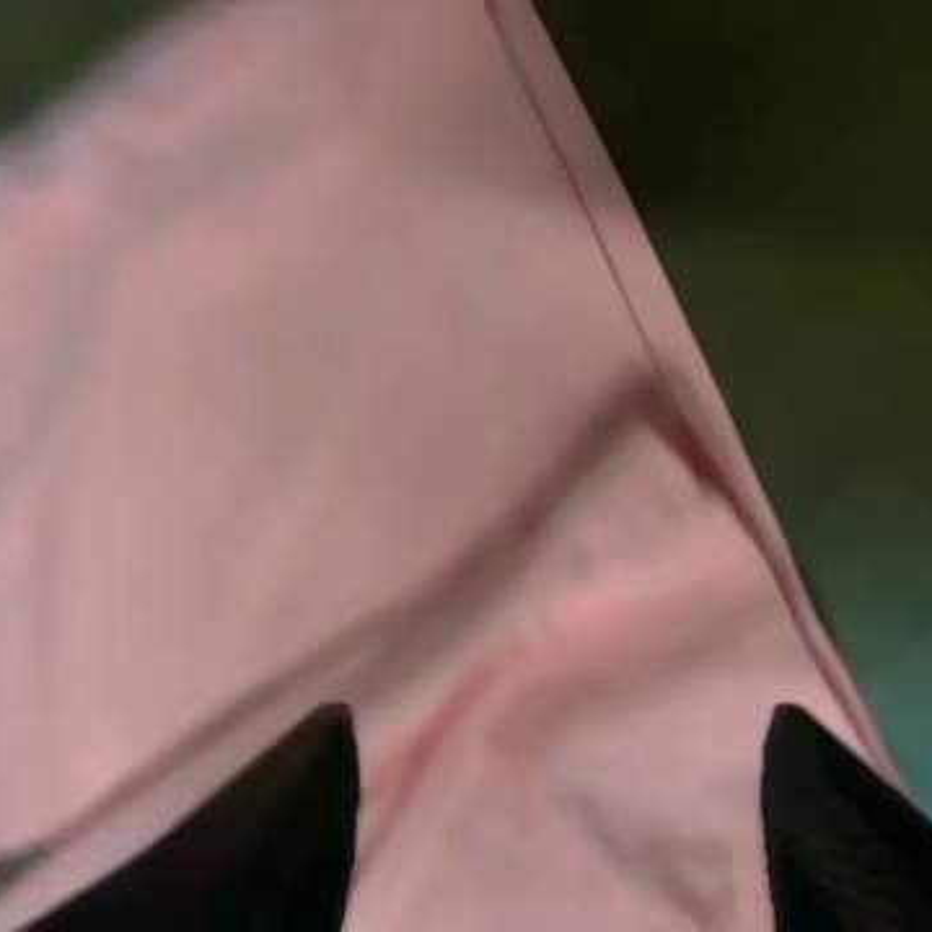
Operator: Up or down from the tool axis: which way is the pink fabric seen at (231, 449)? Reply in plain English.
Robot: Go down.
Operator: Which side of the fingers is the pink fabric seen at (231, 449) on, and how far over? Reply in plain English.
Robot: Approximately 9.9cm left.
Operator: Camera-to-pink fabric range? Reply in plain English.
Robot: Roughly 25.1cm.
